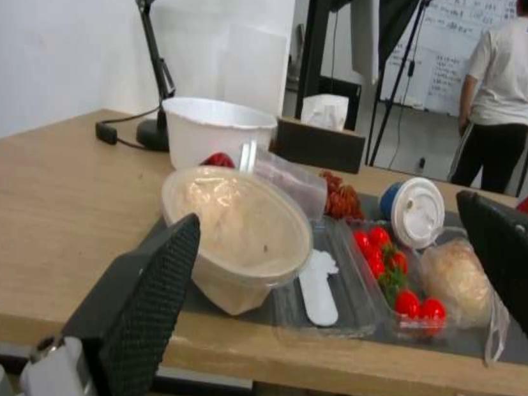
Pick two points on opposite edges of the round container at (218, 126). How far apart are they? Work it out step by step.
True span ≈ 21.1 cm
Edge pixels: (169, 134), (275, 117)
Apparent span = √((275 − 169)² + (134 − 117)²) = 107 px
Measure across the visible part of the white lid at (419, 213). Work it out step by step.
True span ≈ 7.9 cm
Edge pixels: (393, 211), (444, 215)
Apparent span = √((444 − 393)² + (215 − 211)²) = 51 px
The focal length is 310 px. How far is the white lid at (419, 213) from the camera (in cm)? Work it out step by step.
Distance from the camera = focal length × true span ÷ apparent span = 310 × 7.9 ÷ 51 = 48.0 cm
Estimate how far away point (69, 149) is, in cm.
54.6
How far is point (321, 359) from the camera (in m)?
0.27
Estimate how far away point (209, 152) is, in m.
0.51
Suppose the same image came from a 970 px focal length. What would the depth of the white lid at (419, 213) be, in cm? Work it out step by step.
Distance from the camera = focal length × true span ÷ apparent span = 970 × 7.9 ÷ 51 = 150.3 cm
